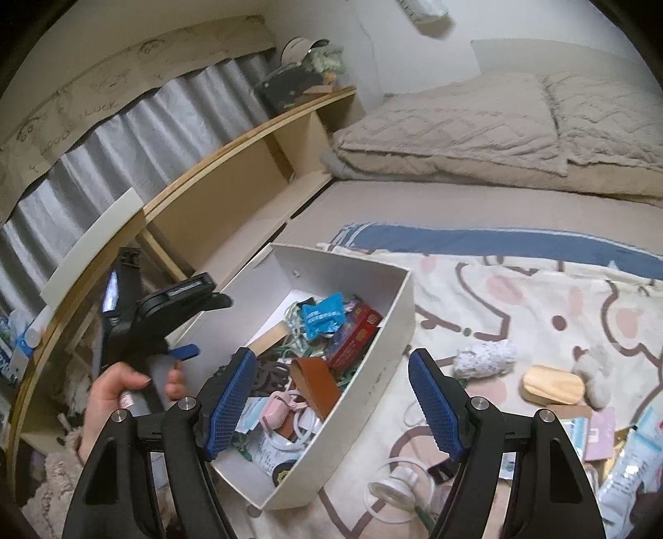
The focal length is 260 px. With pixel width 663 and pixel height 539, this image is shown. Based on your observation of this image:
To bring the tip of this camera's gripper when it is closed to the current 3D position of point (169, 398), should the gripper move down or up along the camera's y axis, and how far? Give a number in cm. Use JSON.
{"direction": "down", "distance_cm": 5.4}

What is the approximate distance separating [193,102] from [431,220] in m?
0.941

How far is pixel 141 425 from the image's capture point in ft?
0.201

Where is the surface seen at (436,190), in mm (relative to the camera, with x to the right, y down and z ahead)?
(274, -254, 616)

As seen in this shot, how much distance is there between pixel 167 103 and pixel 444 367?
1104mm

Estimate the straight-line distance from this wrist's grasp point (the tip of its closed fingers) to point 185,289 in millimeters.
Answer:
156

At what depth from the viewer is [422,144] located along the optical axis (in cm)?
61.6

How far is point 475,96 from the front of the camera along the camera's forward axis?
0.527m

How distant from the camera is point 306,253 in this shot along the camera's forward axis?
396mm

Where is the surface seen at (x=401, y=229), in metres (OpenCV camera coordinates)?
(0.142, -0.119, 0.519)

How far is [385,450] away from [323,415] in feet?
0.283

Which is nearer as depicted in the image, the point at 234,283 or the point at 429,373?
the point at 429,373

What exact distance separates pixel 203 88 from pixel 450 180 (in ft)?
3.173

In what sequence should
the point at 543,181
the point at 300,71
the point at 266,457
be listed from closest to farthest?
1. the point at 266,457
2. the point at 543,181
3. the point at 300,71

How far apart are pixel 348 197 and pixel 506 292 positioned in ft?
1.828

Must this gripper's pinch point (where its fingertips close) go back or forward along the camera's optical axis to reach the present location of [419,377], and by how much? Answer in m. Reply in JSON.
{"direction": "back", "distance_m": 0.028}

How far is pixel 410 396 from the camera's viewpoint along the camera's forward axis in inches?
11.41

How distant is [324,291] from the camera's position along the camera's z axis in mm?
447

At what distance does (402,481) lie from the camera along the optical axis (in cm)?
19.2

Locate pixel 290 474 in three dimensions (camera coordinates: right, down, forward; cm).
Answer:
(-3.6, 15.9, 17.0)

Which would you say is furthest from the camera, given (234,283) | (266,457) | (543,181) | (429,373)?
(543,181)

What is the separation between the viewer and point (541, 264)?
0.294 meters

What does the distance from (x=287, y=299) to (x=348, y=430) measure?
300 millimetres

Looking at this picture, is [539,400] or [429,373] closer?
[429,373]

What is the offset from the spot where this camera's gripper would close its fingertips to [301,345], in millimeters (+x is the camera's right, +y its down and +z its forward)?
(-51, 57, 257)

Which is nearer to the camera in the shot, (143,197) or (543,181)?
(543,181)

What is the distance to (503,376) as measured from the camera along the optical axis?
9.77 inches
